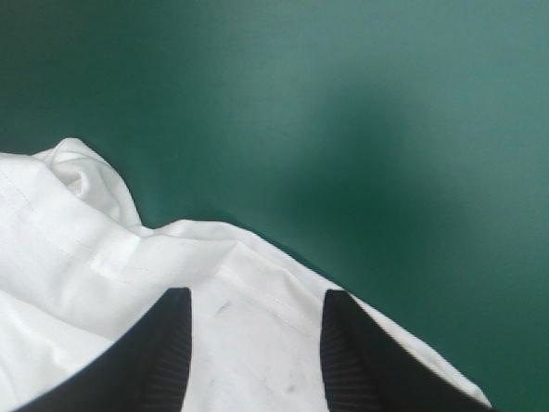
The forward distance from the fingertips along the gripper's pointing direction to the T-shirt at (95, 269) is 83 mm.
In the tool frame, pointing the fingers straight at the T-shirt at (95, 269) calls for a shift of 73 mm left and 31 mm down.
